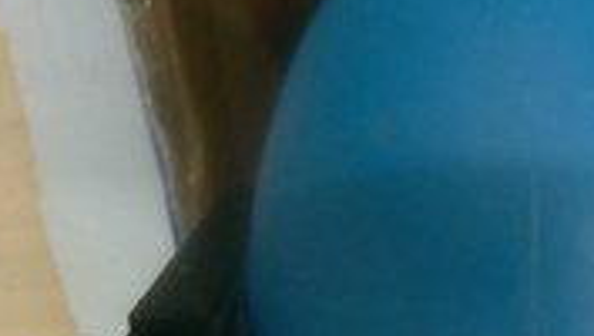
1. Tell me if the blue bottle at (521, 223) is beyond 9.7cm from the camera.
No
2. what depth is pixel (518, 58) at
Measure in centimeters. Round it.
7cm
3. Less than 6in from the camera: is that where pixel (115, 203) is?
No
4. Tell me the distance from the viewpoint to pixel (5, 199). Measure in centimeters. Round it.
34cm
